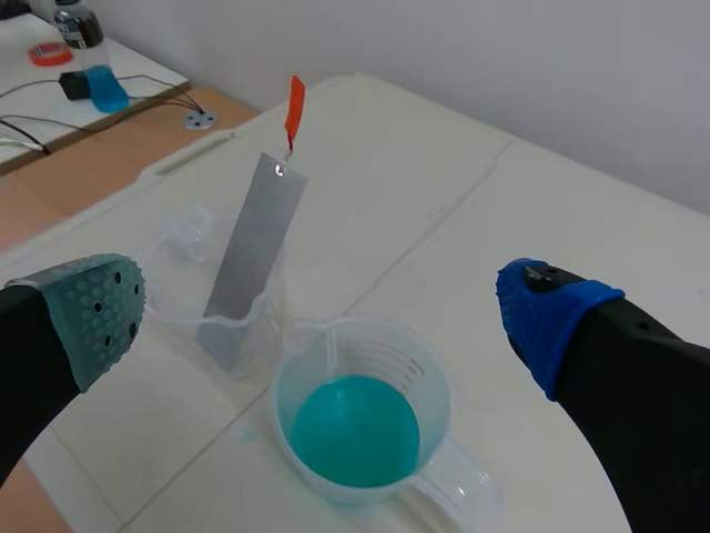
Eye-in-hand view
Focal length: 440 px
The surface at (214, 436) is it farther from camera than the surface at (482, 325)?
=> Nope
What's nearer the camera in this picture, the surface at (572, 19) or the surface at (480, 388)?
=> surface at (480, 388)
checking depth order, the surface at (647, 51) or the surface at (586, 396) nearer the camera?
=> surface at (586, 396)
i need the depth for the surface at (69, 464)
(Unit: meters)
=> 0.275
